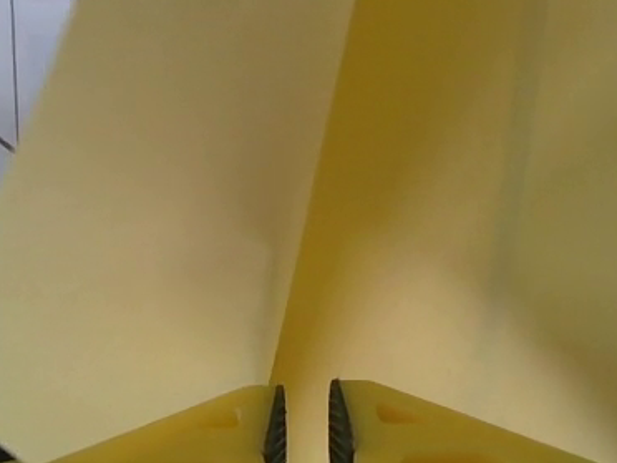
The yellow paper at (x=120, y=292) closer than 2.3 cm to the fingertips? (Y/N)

N.

